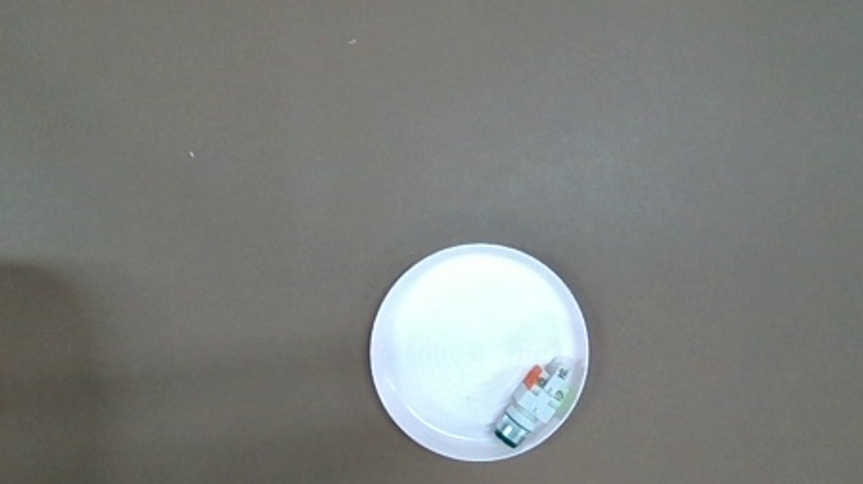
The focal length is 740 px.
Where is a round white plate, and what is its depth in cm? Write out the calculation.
Pixel: (477, 316)
Edges: (370, 353), (587, 353)
Apparent size = 587 - 370 = 217 px
Physical size: about 18.3 cm
Distance from the camera = focal length * physical size / apparent size = 740 * 18.3 / 217 = 62.4 cm
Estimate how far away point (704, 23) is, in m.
0.623
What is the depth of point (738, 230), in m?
0.631
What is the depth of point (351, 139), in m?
0.624
